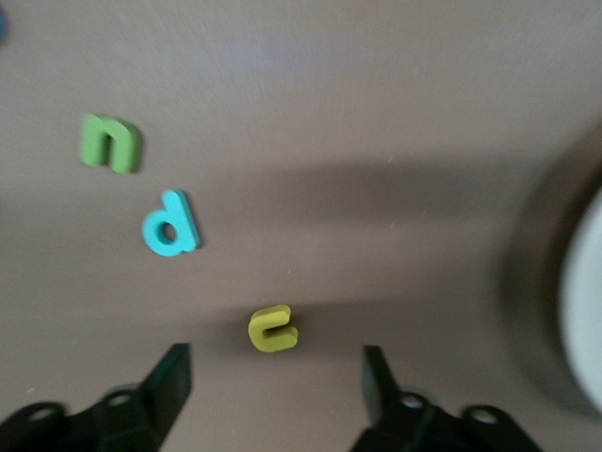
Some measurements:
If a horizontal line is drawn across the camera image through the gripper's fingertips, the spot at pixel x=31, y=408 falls below it.
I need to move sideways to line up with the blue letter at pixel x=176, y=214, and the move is 0.052 m to the left.
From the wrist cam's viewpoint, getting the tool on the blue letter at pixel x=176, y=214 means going up.
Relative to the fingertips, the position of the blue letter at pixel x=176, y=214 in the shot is higher.
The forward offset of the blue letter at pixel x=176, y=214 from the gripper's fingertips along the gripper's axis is 0.024 m.
